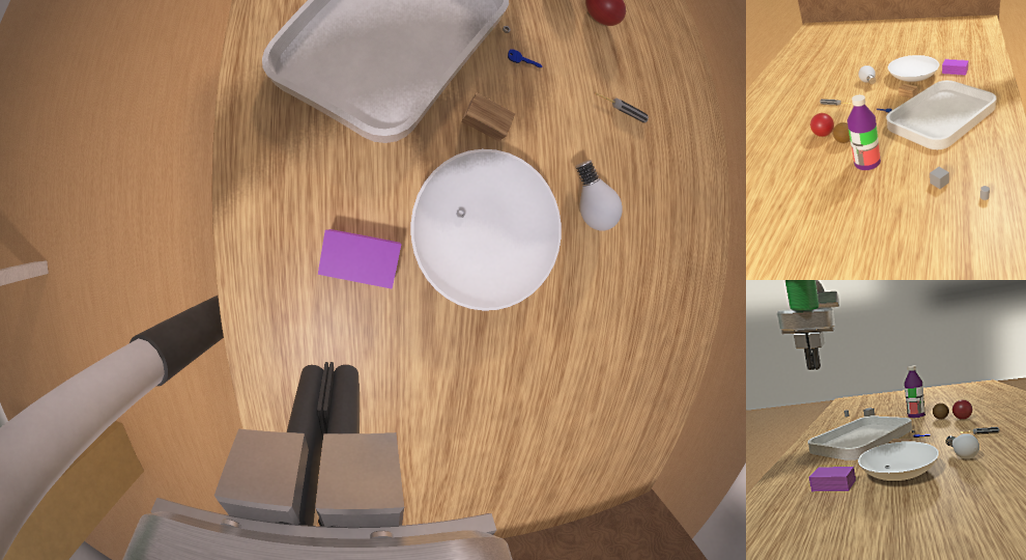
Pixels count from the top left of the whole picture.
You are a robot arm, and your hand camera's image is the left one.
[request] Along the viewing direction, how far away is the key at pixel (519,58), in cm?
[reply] 29.9 cm
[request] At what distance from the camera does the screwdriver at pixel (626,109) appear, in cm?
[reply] 28.8 cm
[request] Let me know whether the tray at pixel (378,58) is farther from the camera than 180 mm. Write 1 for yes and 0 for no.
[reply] 1
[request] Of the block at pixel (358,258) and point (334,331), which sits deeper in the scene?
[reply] point (334,331)
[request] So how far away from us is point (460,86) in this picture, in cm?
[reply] 31.6 cm
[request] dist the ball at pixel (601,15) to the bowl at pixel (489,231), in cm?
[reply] 39.6 cm
